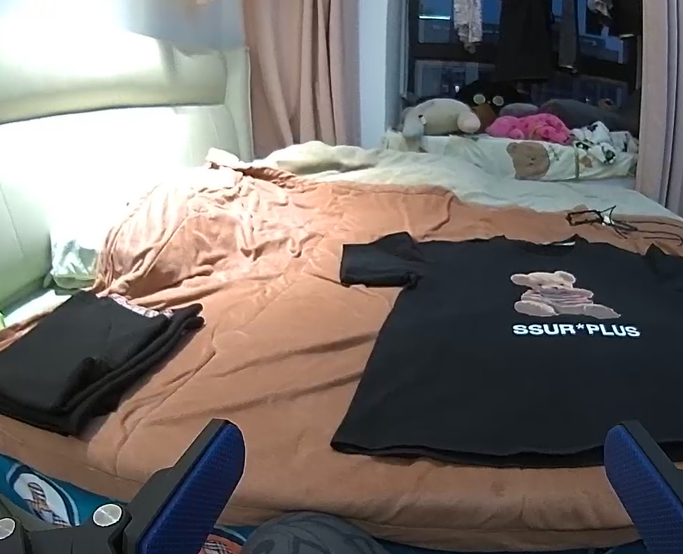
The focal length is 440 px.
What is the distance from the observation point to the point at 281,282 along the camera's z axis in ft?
2.59

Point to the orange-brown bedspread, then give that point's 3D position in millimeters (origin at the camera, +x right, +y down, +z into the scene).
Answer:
(276, 341), at (-89, 87, 582)

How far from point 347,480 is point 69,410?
294mm

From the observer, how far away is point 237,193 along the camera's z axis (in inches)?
42.87

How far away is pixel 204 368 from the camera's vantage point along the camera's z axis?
0.52 m

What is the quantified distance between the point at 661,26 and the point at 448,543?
2.08 metres

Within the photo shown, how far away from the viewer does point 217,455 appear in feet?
0.32

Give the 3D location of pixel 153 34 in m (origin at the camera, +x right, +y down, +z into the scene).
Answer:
(-0.722, -0.871, 1.312)

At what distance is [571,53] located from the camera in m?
1.77

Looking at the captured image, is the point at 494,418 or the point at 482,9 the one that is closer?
the point at 494,418

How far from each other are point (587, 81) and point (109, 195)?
267.2 centimetres

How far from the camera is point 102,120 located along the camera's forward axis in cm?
107.4

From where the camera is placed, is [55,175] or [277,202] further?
[277,202]

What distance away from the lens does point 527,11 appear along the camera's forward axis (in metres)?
1.77

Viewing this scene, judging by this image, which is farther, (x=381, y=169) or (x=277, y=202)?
(x=381, y=169)

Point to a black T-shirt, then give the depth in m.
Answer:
[566, 370], 0.460 m

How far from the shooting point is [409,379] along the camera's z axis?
0.47 m

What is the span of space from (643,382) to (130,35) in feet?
5.18

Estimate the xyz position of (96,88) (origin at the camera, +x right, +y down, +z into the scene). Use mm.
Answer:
(-727, -535, 1030)
